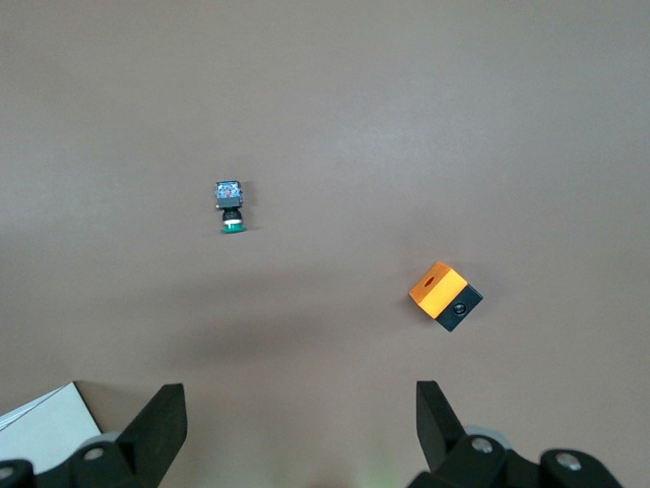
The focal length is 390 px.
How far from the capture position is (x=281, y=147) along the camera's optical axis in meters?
0.619

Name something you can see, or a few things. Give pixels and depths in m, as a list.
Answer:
- orange block [445,295]: 0.566 m

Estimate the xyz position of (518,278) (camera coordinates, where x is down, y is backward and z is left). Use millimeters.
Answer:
(53, -638, -312)

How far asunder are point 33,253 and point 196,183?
0.988ft

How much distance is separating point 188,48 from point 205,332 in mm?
455

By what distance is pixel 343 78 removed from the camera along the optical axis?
0.605 metres

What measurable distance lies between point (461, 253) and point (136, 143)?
0.550 meters

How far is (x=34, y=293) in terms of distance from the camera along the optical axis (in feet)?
2.143

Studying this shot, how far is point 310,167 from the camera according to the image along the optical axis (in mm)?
622

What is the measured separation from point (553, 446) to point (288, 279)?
1.775 ft

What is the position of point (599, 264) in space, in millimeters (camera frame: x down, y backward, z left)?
(31, -633, -443)

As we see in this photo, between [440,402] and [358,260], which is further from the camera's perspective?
[358,260]

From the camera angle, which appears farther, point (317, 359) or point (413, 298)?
point (317, 359)

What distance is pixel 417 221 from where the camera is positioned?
2.066ft

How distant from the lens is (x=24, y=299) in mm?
655

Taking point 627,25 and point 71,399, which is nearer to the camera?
point 627,25

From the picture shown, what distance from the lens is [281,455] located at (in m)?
0.684

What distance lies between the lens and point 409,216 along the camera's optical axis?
2.063ft
